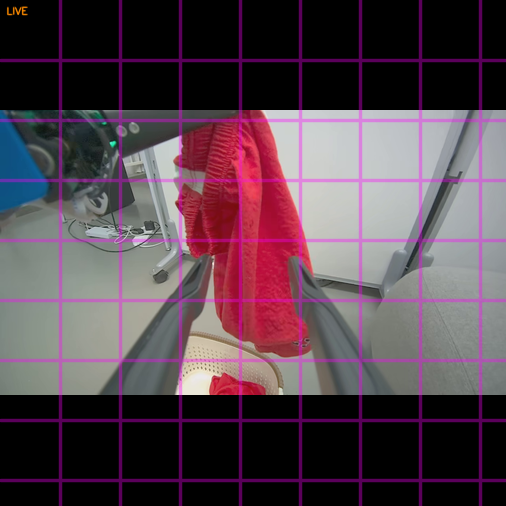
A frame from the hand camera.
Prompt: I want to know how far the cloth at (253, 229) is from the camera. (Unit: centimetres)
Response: The depth is 12 centimeters.

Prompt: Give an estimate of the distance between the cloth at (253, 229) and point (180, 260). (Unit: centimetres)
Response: The distance is about 101 centimeters.

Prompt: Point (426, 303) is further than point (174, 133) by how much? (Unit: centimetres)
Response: My estimate is 24 centimeters.

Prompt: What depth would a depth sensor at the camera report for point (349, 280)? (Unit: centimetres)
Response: Somewhere near 76 centimeters.

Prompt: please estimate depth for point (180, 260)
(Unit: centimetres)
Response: Approximately 105 centimeters.

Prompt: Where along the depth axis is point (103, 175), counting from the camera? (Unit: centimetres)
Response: It's 8 centimeters away.

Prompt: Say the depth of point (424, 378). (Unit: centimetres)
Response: About 26 centimeters.

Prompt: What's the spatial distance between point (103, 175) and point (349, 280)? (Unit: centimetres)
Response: Approximately 84 centimeters.

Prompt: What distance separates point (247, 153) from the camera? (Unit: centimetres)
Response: 12 centimeters, roughly.

